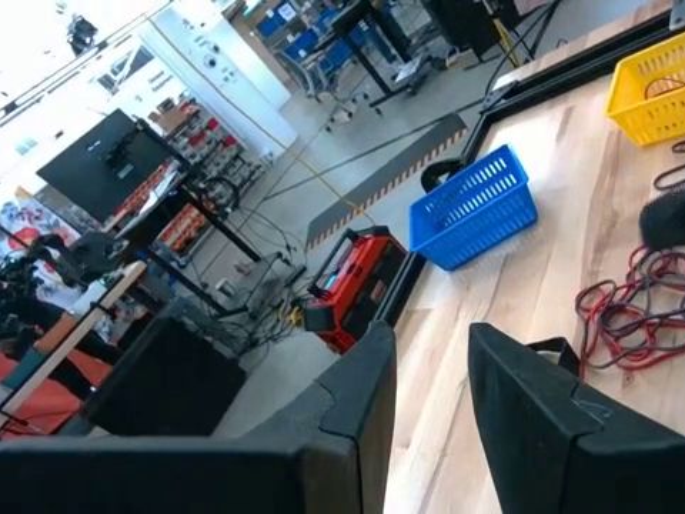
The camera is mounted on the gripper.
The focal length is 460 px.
### Is the yellow basket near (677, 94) less than 9 inches from where the fingers end? Return a boolean.
False

